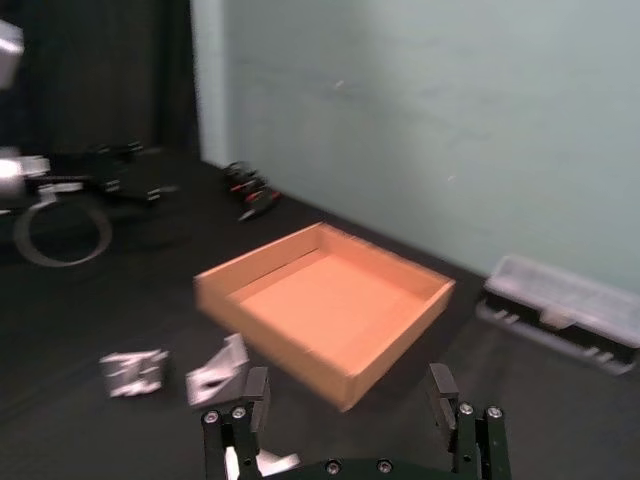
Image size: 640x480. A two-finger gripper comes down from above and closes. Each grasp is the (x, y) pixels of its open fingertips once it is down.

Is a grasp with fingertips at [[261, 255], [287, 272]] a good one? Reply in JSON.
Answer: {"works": true}

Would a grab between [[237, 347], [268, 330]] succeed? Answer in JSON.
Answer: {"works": true}

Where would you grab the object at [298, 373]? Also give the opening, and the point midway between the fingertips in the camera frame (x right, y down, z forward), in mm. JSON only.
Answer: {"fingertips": [[390, 330], [427, 351]], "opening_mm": 43, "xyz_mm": [90, 101, 398]}

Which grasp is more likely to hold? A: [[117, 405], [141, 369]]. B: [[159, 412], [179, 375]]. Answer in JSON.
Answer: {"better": "A", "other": "slips"}

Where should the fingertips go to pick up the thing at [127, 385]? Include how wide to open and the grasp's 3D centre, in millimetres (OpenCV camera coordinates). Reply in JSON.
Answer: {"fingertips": [[102, 379], [171, 385]], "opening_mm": 55, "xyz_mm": [-147, 114, 314]}

